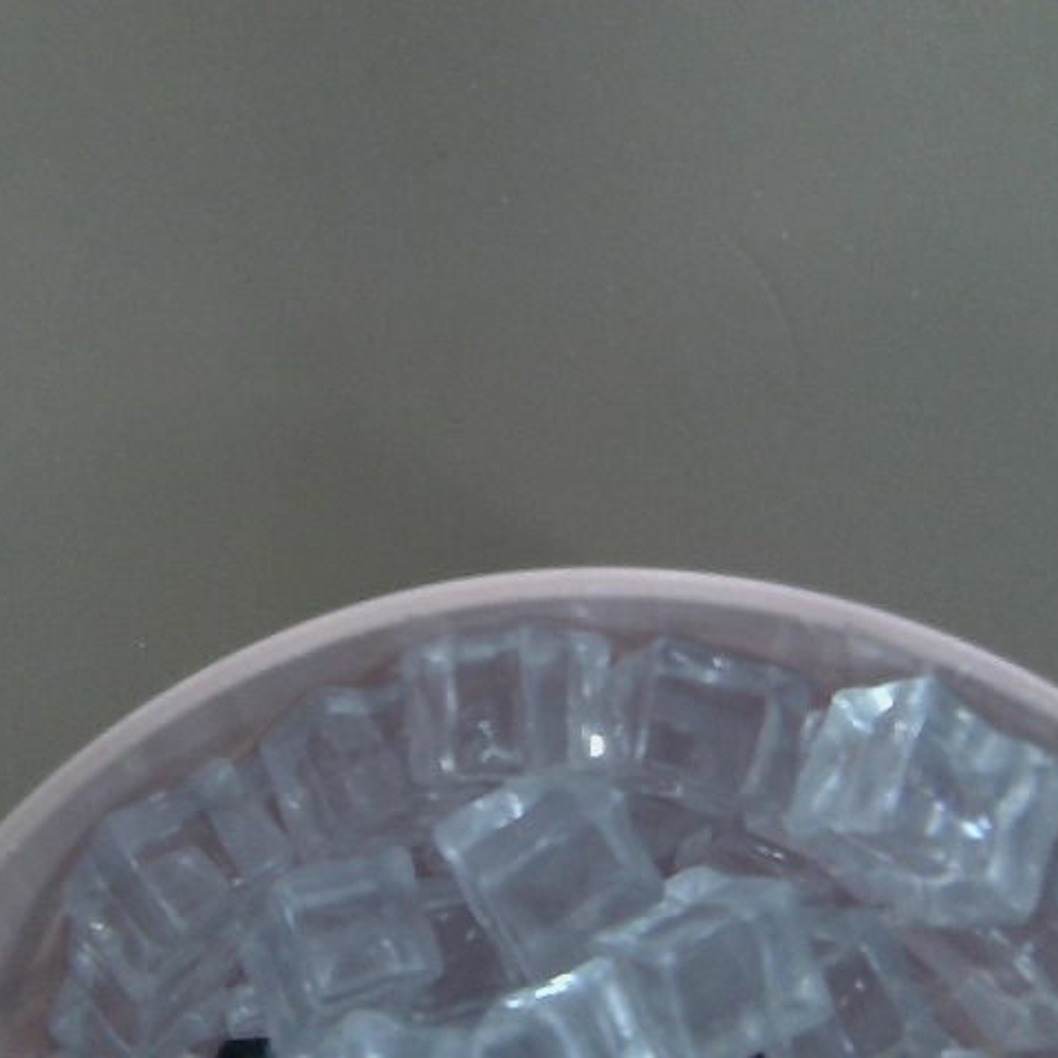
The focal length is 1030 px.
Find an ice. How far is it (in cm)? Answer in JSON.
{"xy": [929, 810], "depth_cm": 13.5}
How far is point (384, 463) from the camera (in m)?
0.222
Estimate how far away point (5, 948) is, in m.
0.156
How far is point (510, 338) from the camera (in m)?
0.222
